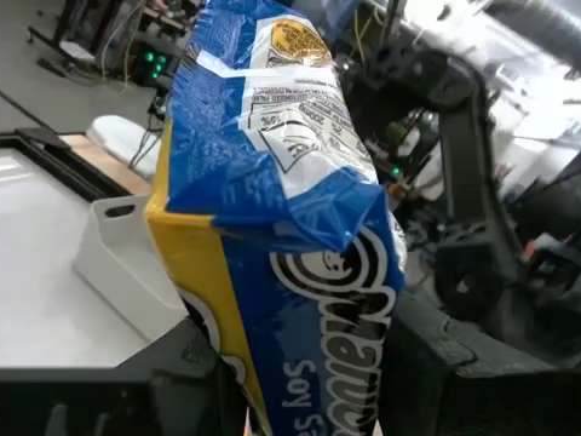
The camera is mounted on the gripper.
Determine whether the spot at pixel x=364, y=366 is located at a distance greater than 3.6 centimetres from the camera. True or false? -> True
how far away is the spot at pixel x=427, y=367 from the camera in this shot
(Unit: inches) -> 2.5 inches from the camera.
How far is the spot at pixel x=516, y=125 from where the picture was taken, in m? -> Close to 3.827 metres.
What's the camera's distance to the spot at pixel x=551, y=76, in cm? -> About 377.8 centimetres from the camera.
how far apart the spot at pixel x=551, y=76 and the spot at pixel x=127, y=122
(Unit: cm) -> Roughly 390.4 centimetres in a straight line.
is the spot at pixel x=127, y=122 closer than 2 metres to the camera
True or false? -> True
